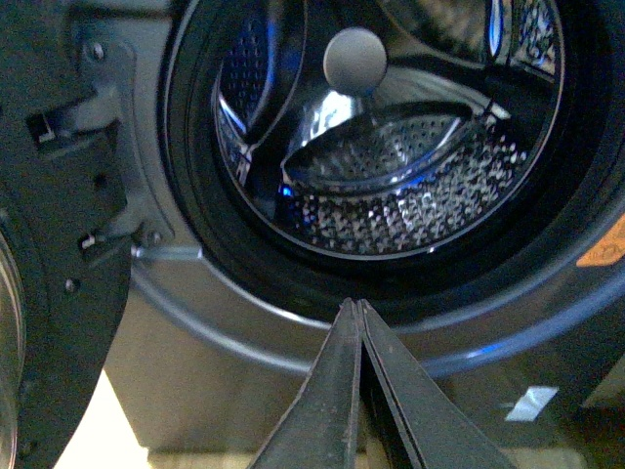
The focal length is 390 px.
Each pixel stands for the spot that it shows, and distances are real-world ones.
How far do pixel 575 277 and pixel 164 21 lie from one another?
0.402 metres

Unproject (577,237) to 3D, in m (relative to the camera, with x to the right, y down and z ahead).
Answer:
(0.237, -0.002, 0.344)

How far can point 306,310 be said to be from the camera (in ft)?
1.311

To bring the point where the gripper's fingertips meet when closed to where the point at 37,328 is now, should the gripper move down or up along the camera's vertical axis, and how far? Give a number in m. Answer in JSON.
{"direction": "down", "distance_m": 0.036}

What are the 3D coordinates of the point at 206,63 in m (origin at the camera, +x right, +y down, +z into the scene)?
(-0.070, -0.117, 0.257)

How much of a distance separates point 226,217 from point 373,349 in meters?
0.286

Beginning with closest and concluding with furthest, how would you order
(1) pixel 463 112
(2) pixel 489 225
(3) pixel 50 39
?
1. (3) pixel 50 39
2. (2) pixel 489 225
3. (1) pixel 463 112

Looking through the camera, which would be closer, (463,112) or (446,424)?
(446,424)

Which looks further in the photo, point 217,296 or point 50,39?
point 217,296

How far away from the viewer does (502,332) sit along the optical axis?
414 mm

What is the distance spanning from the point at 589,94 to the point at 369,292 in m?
0.263

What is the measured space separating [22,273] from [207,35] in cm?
18.0

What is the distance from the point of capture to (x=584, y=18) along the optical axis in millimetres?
288

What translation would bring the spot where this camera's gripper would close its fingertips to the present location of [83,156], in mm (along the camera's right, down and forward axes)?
(-152, -70, 138)

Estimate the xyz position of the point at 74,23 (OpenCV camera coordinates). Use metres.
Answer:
(-0.144, -0.131, 0.234)

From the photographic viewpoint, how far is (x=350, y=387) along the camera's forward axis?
6.9cm

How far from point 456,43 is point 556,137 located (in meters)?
0.407

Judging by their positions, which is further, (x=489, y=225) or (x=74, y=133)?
(x=489, y=225)

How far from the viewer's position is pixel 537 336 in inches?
15.96

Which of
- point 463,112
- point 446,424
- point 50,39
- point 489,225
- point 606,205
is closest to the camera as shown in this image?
point 446,424

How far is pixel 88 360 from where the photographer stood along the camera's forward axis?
0.289 meters

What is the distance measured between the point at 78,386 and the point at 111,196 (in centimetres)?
14.3

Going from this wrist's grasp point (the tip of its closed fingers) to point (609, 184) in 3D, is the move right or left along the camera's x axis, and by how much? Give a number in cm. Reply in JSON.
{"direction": "right", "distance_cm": 23.3}

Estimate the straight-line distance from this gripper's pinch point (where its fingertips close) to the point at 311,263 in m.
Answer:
0.336

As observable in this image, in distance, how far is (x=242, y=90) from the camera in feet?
2.297

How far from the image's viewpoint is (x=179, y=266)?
349 mm

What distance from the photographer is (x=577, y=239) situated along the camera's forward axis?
34.4 cm
